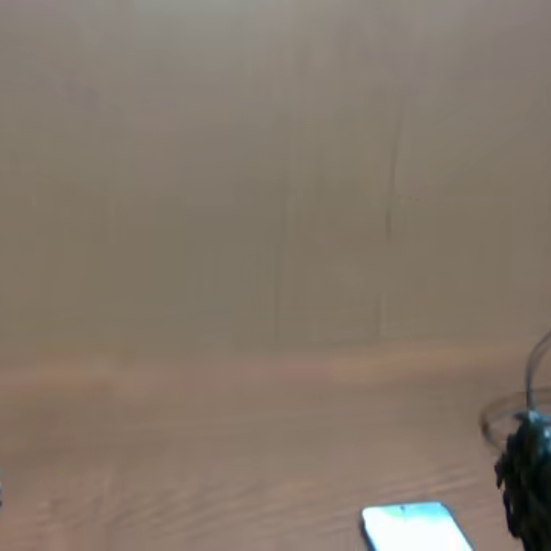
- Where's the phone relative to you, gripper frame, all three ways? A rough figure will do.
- Right: 6 in, down: 11 in, forward: 8 in.
